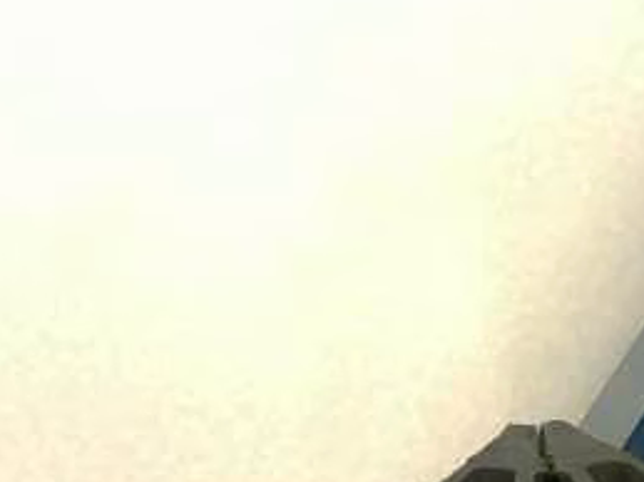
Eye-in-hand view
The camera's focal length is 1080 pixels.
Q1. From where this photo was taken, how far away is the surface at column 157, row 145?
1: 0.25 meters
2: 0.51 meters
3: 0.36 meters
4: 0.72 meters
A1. 3

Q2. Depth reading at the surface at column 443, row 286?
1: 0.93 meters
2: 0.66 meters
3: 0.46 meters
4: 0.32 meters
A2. 4

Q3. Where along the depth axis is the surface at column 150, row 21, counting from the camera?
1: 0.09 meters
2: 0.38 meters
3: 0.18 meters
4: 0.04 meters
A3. 2

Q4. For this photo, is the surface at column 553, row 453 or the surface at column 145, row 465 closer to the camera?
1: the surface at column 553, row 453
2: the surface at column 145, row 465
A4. 1

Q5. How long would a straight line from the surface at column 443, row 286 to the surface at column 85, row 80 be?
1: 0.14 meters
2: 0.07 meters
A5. 1

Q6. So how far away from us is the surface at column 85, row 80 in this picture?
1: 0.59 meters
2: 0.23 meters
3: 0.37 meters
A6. 3

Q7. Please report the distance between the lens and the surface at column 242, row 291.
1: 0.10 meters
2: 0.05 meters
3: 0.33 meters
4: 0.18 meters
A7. 3

